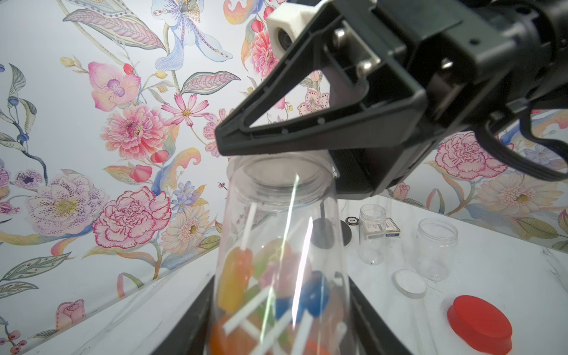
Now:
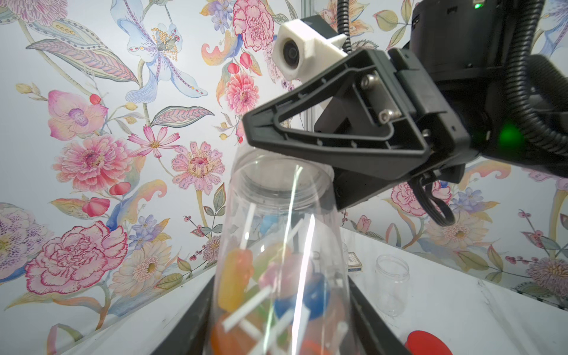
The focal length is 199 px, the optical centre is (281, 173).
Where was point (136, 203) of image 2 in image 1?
[174, 170]
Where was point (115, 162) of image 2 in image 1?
[152, 131]
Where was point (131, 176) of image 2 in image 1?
[168, 145]
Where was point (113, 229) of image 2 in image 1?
[157, 194]
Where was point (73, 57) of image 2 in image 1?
[104, 26]
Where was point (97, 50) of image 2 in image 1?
[124, 16]
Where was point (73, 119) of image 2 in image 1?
[112, 90]
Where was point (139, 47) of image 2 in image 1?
[162, 10]
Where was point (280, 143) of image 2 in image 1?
moved
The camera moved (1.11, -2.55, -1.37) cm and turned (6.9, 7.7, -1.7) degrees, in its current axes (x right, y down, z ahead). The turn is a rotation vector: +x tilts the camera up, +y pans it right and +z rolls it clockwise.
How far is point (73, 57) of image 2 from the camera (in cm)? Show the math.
Same point in image 1: (104, 26)
Lens distortion: small, but non-square pixels can throw off triangulation
Depth: about 38.5 cm
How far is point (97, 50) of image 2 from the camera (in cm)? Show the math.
Same point in image 1: (124, 16)
Lens distortion: small, but non-square pixels can throw off triangulation
Depth: about 40.8 cm
